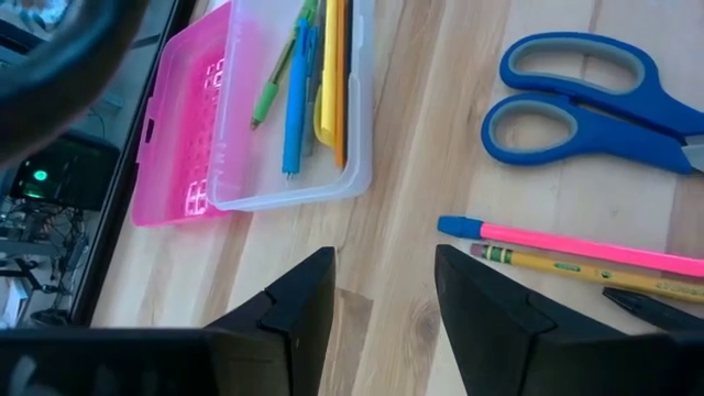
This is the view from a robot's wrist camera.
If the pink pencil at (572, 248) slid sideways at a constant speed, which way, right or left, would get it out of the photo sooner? Right.
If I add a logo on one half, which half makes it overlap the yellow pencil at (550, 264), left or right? Right.
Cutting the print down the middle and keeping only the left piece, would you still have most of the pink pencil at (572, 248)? No.
